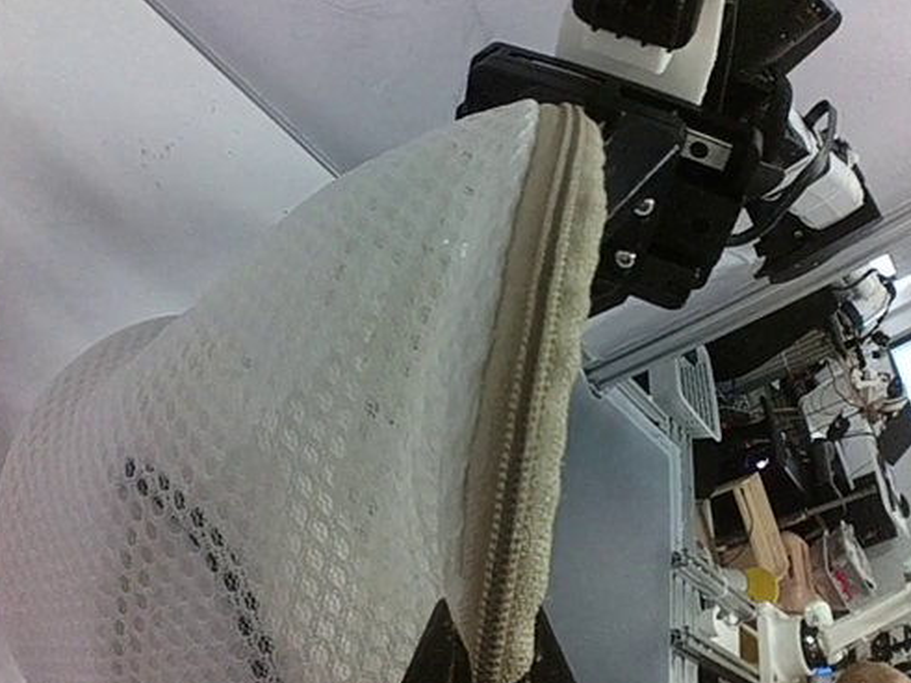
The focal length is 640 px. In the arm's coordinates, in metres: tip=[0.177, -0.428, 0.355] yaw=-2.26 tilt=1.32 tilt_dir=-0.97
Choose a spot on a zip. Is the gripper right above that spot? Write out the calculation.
Zip: at (520, 422)
Spot straight below the gripper: (385, 646)
Gap right in the image ≈ -0.022 m (measured parallel to the ground, though from here the point appears right of the landing spot)
Gap up in the image ≈ 0.019 m
Image right, in the arm's axes = (cos(yaw), sin(yaw)) = (cos(-2.26), sin(-2.26)) = (-0.636, -0.772)
Image up, in the arm's axes = (-sin(yaw), cos(yaw)) = (0.772, -0.636)
Move = gap right × image right + gap up × image up = -0.022 × (-0.636, -0.772) + 0.019 × (0.772, -0.636) = (0.029, 0.005) m
Goal = tip + move = (0.177, -0.428) + (0.029, 0.005) = (0.206, -0.423) m
Length of the move = √(0.029² + 0.005²) = 0.029 m
Lined up (within 0.02 m)? 0.029 ≥ 0.02, so no
